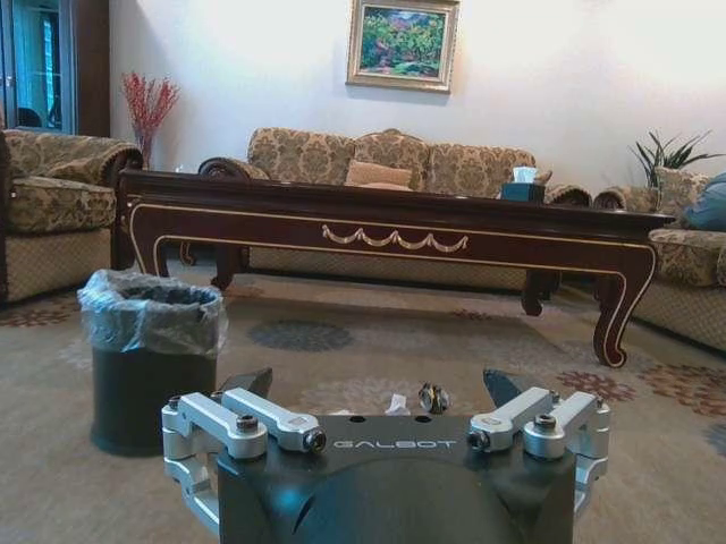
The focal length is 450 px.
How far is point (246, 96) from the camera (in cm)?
339.7
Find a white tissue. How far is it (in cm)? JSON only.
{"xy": [525, 175], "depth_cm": 170.5}
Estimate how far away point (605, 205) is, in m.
2.381
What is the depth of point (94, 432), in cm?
81.6
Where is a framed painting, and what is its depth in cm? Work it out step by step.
Location: (402, 39)
Endpoints: (351, 37), (454, 46)
Span in the image = √((454 − 351)² + (46 − 37)²) = 103 px
True span ≈ 77.5 cm
Distance from the camera = focal length × true span / span in the image = 450 × 77.5 / 103 = 338.6 cm
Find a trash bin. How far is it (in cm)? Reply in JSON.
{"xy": [154, 329], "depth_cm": 72.7}
